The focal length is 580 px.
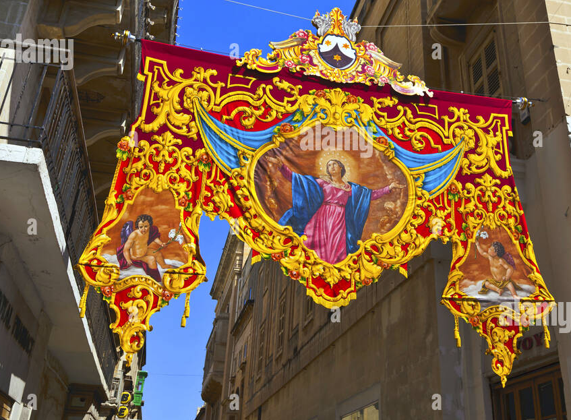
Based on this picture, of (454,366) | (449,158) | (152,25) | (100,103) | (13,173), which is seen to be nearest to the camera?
(13,173)

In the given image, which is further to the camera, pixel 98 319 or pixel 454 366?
pixel 98 319

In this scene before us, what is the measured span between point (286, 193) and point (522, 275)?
294 centimetres

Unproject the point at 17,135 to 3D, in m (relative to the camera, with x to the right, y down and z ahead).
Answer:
(-3.14, -0.89, 7.08)

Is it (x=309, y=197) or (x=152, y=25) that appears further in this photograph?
(x=152, y=25)

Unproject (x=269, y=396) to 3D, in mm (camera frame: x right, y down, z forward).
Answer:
(-486, 6331, 20298)

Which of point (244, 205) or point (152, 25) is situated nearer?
point (244, 205)

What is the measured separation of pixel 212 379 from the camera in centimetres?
3396

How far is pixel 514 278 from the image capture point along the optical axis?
6.63 metres

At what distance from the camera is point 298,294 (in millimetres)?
18316

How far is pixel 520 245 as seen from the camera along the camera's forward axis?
22.5 feet

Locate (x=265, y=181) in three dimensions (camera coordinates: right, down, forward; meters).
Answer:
(-0.22, -0.33, 6.65)

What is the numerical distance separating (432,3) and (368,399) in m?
7.89

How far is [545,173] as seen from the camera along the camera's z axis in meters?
7.70

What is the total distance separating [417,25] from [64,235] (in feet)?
27.1

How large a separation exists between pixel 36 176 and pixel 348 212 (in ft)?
10.7

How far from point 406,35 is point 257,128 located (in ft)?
24.6

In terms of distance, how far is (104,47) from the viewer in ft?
30.1

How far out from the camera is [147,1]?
10.3 metres

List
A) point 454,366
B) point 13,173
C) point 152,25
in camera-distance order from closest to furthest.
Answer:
point 13,173
point 454,366
point 152,25

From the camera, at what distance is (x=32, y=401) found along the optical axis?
9.70 meters

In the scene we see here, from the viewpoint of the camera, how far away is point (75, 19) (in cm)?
788

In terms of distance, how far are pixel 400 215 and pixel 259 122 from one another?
6.64 ft
